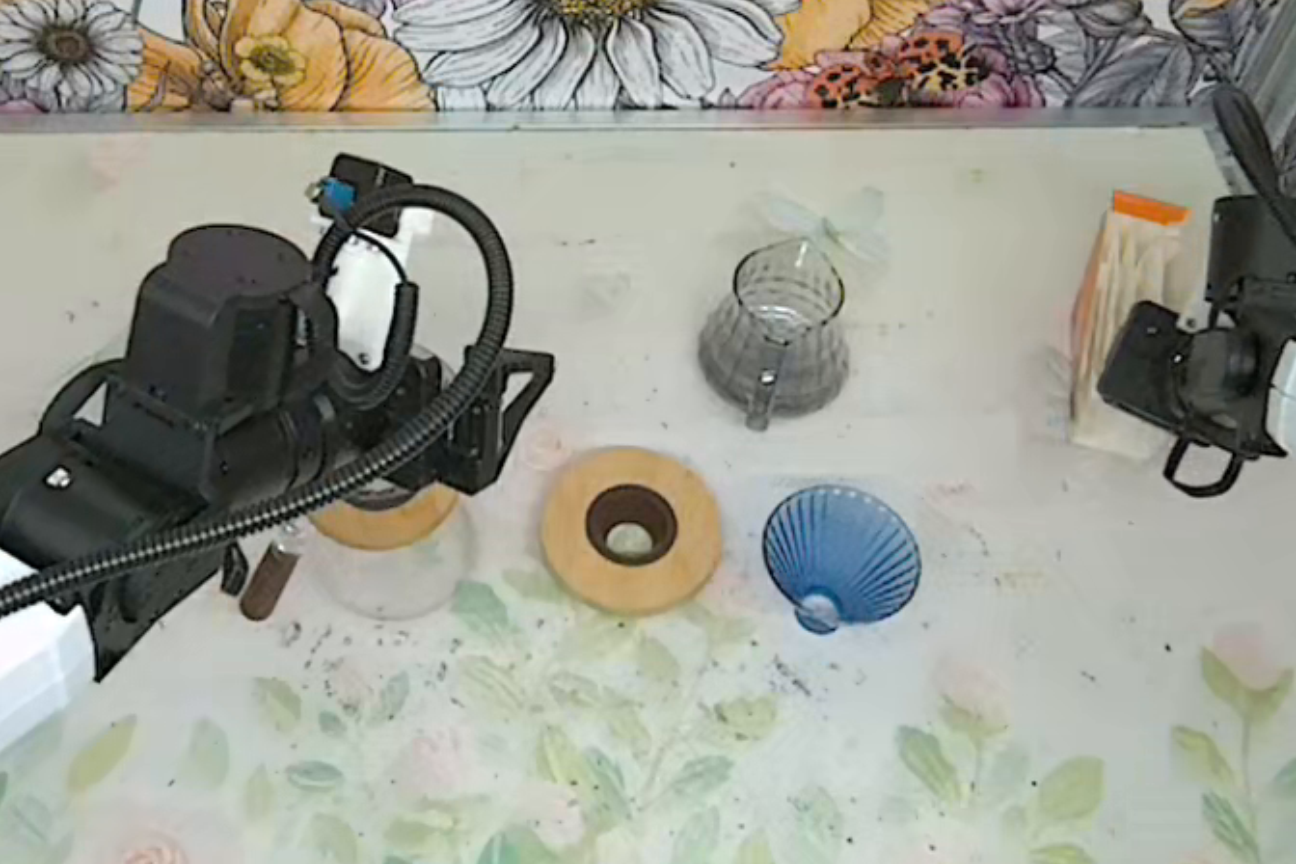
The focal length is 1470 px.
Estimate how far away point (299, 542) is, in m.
0.878
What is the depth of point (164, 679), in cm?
93.5
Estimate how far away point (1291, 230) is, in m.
0.716
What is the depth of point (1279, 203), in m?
0.787
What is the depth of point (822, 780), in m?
0.886
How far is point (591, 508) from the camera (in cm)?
97.7
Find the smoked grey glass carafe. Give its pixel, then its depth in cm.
(776, 353), 99.2 cm
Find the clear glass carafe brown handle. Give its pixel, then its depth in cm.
(417, 579), 97.2 cm
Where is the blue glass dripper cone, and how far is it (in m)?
(836, 556), 0.938 m
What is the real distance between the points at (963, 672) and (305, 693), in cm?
41.5
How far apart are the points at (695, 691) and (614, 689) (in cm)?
5.1
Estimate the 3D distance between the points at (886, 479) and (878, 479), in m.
0.007
